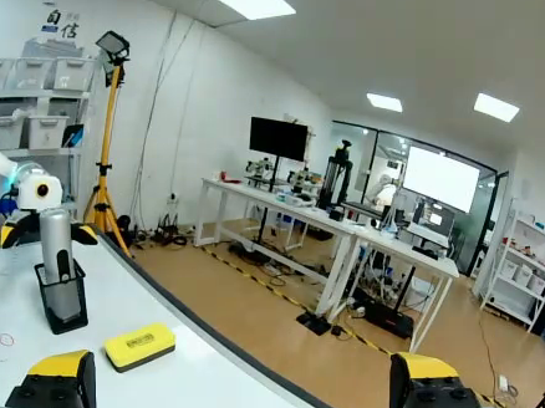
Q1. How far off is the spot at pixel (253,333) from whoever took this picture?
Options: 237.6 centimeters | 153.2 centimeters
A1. 153.2 centimeters

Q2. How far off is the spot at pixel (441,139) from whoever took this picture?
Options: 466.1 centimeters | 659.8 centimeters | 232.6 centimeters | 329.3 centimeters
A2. 466.1 centimeters

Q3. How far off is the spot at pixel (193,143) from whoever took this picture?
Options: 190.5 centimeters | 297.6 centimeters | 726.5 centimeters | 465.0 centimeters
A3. 297.6 centimeters

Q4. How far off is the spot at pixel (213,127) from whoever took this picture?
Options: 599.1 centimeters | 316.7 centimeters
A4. 316.7 centimeters

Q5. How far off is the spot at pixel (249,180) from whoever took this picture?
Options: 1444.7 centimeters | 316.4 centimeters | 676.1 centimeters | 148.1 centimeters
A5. 316.4 centimeters

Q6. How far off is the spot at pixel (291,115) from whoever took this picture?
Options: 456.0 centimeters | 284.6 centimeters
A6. 456.0 centimeters

